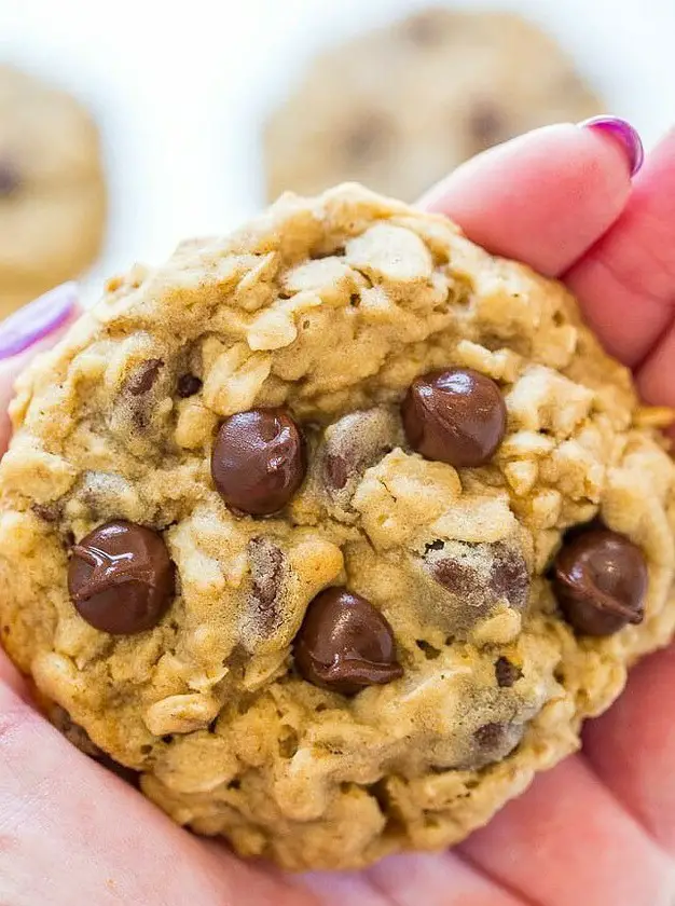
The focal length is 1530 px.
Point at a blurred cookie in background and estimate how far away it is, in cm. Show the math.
Position in the image: (419, 101)
Opposite edges: (267, 147), (568, 59)
Size in pixels = √((568 − 267)² + (147 − 59)²) = 314 px
Real size ≈ 6.3 cm
Distance = focal length × real size ÷ size in pixels = 1530 × 6.3 ÷ 314 = 30.7 cm
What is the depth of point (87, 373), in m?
0.180
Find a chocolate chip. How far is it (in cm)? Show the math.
Position in the image: (121, 578)
Opposite edges: (118, 520), (125, 634)
Size in pixels = √((125 − 118)² + (634 − 520)²) = 114 px
Real size ≈ 1.3 cm
Distance = focal length × real size ÷ size in pixels = 1530 × 1.3 ÷ 114 = 17.4 cm
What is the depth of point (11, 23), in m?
0.325
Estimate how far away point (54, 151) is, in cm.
30.3
